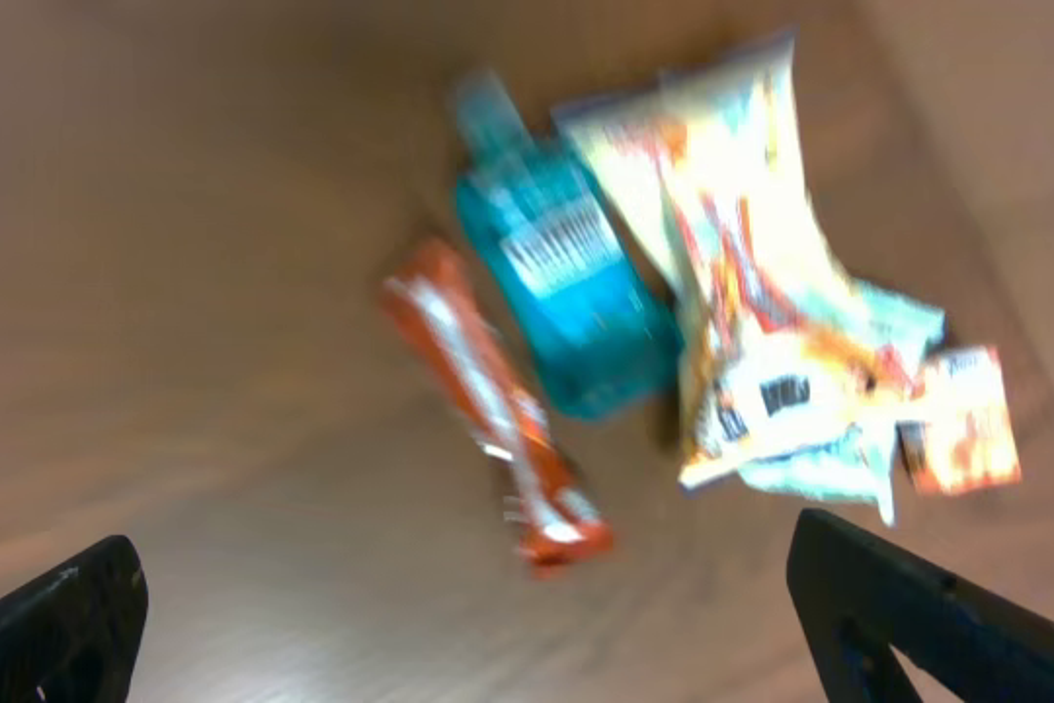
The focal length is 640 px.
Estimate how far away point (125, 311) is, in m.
0.342
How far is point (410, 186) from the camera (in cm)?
37.4
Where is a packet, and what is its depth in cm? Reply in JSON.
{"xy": [428, 293], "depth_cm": 35.6}
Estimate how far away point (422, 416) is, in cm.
35.8
